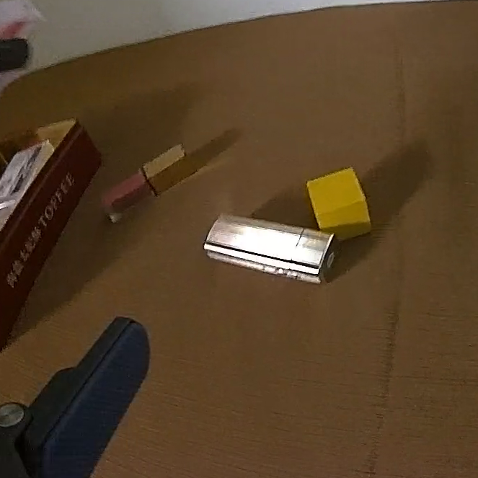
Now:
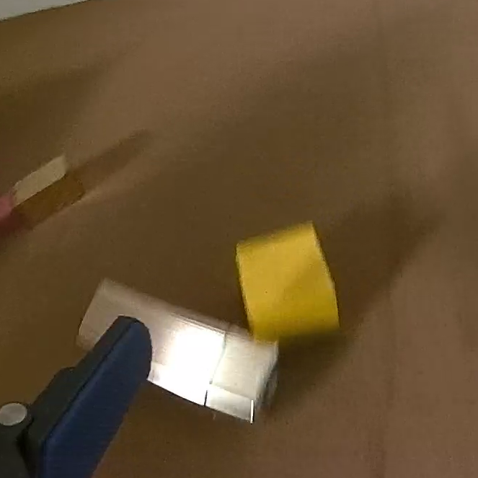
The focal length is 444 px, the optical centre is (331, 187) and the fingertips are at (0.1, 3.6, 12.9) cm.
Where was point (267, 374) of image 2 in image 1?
[326, 251]
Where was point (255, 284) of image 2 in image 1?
[318, 197]
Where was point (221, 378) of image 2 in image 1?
[298, 258]
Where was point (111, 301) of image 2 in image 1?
[227, 222]
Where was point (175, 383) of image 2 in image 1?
[268, 265]
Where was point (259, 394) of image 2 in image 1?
[322, 265]
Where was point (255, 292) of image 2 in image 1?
[318, 201]
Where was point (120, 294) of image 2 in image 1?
[231, 222]
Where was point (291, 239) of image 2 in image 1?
[339, 172]
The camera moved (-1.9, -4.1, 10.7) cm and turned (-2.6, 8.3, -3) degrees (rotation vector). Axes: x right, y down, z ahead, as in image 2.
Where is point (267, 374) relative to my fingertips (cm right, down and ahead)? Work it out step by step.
Same point in image 1: (326, 251)
Lens distortion: too large to triangulate
Depth by eye ≈ 14.1 cm
Right of the camera ≈ -2.2 cm
Down from the camera ≈ 6.4 cm
Offset = (right, down, depth) - fingertips = (-2.2, 6.4, 14.1) - (0.1, 3.6, 12.9) = (-2.3, 2.8, 1.2) cm
Between the fingers? no
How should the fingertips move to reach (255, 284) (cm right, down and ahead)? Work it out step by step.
Same point in image 1: (318, 197)
Lens distortion: small
With the camera's turn undone = (318, 197) rotated by (2.6, -8.3, 3) degrees = (253, 174)
Parallax in y = 174 - 284 = -110 px
Pixels from centre = 174 - 187 = -13 px
Depth = (focal length × move down - pixels from centre × move ahead) / parallax = (444 × (-4.1) - (-13) × 10.7) / (-110) = (-1820.4 - (-139.1)) / (-110) = -1681.3 / (-110) = 15.3 cm
Right of the camera = (x - centre x) × depth / focal length = (255 - 331) × 15.3 / 444 = -2.6 cm
Down from the camera = (y - centre y) × depth / focal length = (284 - 187) × 15.3 / 444 = 3.3 cm
Offset = (right, down, depth) - fingertips = (-2.6, 3.3, 15.3) - (0.1, 3.6, 12.9) = (-2.7, -0.3, 2.4) cm
Between the fingers? no
